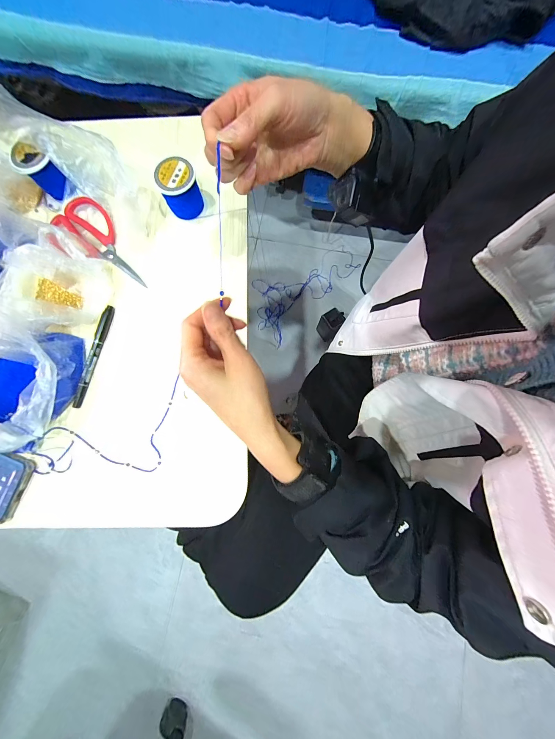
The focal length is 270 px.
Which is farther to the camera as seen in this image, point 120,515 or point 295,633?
point 295,633

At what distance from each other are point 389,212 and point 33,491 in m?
0.550

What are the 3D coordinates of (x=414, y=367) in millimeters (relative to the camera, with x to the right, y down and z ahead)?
(157, -3, 305)

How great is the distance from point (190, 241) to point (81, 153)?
164 mm

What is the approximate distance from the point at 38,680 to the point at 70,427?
88.4 centimetres

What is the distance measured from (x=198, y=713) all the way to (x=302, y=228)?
4.657ft

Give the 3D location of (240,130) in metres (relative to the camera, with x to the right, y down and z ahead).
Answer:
(-0.028, -0.182, 0.202)

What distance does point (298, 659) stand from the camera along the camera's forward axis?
0.711 m

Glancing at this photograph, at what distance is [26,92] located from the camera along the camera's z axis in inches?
30.76

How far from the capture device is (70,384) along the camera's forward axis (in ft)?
1.098

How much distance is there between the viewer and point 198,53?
1.599 ft

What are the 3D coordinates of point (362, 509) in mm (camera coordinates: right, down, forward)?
(77, 127, 241)

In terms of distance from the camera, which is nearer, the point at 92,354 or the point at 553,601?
the point at 553,601

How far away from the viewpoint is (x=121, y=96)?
59.3 centimetres

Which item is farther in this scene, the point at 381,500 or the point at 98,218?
the point at 98,218

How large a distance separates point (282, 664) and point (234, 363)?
93.7cm

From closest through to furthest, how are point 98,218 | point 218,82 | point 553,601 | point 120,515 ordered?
point 553,601, point 120,515, point 98,218, point 218,82

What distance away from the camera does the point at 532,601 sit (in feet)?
0.511

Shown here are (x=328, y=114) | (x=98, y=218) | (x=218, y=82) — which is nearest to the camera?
(x=328, y=114)

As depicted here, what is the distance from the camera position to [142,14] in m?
0.524

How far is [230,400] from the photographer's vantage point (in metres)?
0.202

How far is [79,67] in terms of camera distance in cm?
54.8

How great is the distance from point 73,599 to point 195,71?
1.290 meters
